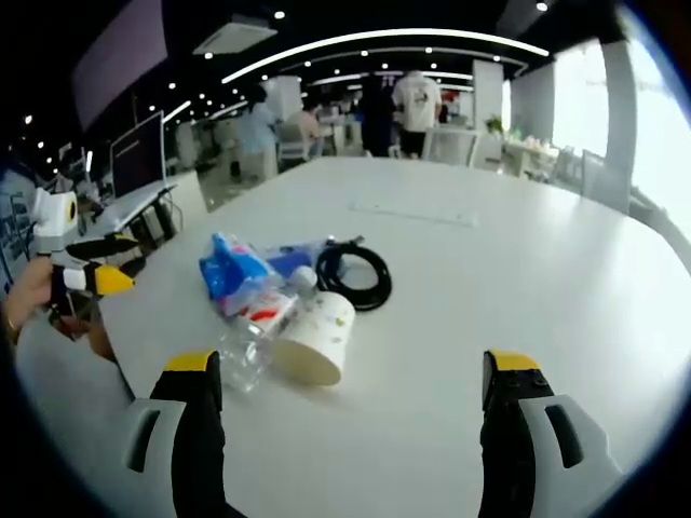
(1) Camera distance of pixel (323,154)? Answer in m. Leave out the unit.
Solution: 3.17
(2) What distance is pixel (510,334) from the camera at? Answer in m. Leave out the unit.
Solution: 0.22
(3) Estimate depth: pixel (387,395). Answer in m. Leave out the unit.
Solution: 0.18
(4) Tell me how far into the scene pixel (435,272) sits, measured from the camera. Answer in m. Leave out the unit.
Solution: 0.33
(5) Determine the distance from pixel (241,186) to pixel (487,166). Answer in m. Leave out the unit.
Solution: 4.64
